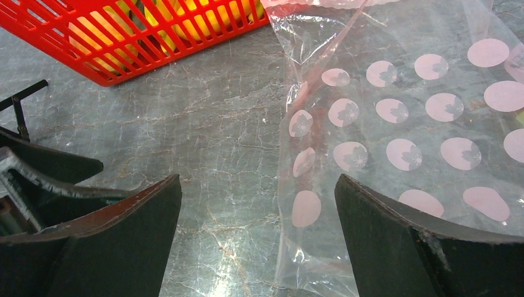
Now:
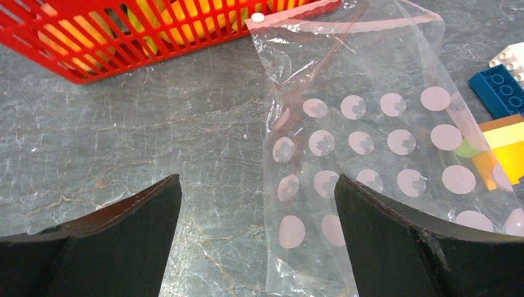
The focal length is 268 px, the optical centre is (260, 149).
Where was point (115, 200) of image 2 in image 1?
[133, 189]
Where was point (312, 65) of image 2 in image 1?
[334, 36]
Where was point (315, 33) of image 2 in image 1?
[337, 8]
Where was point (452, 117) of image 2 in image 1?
[511, 73]
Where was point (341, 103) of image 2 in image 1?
[366, 71]
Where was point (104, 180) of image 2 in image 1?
[125, 169]
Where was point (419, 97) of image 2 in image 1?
[465, 54]
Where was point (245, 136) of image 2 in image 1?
[263, 120]
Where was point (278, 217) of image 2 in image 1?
[292, 193]
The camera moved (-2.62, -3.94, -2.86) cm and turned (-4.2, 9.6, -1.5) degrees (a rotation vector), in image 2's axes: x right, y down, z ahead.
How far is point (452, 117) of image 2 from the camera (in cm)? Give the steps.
Same point in image 1: (511, 73)
Lens distortion: small
Corrected for the turn = (511, 73) rotated by (4.2, -9.6, 1.5) degrees = (443, 68)
Shift in y = 68 - 117 = -49 px
Pixels from centre = 68 - 149 = -81 px
Depth = (focal length * move down - pixels from centre * move ahead) / shift = (268 * (-3.94) - (-81) * (-2.86)) / (-49) = (-1055.92 - 231.66) / (-49) = -1287.58 / (-49) = 26.3 cm
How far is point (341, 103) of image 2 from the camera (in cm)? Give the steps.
Same point in image 1: (366, 71)
Lens distortion: small
Corrected for the turn = (366, 71) rotated by (4.2, -9.6, 1.5) degrees = (321, 56)
Shift in y = 56 - 103 = -47 px
Pixels from centre = 56 - 149 = -93 px
Depth = (focal length * move down - pixels from centre * move ahead) / shift = (268 * (-3.94) - (-93) * (-2.86)) / (-47) = (-1055.92 - 265.98) / (-47) = -1321.9 / (-47) = 28.1 cm
